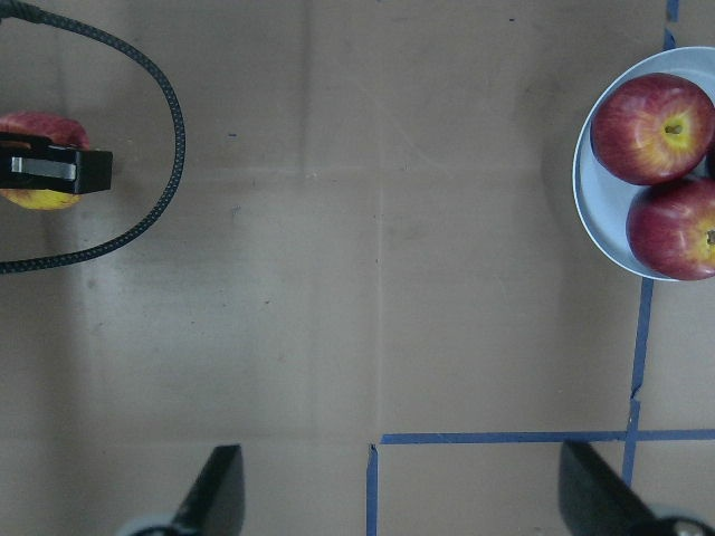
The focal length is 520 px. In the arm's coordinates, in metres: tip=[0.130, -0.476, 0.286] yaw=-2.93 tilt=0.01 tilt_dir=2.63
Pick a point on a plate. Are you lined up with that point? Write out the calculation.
Plate: at (601, 195)
Where the gripper would land: (371, 294)
Gap right in the image ≈ 0.192 m
Gap up in the image ≈ 0.080 m
Image right, in the arm's axes = (cos(yaw), sin(yaw)) = (cos(-2.93), sin(-2.93)) = (-0.978, -0.210)
Image up, in the arm's axes = (-sin(yaw), cos(yaw)) = (0.210, -0.978)
Move = gap right × image right + gap up × image up = 0.192 × (-0.978, -0.210) + 0.080 × (0.210, -0.978) = (-0.171, -0.119) m
New position = tip + move = (0.130, -0.476) + (-0.171, -0.119) = (-0.041, -0.595) m
Distance to move = √((-0.171)² + (-0.119)²) = 0.208 m
Lined up (within 0.02 m)? 0.208 ≥ 0.02, so no
